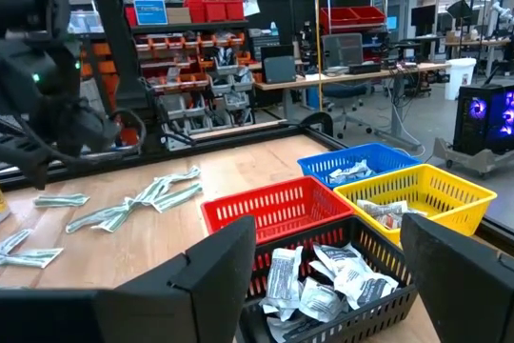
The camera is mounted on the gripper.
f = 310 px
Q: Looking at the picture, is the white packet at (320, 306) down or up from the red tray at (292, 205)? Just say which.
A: Down.
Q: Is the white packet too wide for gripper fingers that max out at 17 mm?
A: Yes.
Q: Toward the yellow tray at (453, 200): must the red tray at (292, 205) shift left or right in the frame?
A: Right.
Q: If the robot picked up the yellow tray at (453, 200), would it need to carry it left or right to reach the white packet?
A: Left.
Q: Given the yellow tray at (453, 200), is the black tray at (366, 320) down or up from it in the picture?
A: Down.
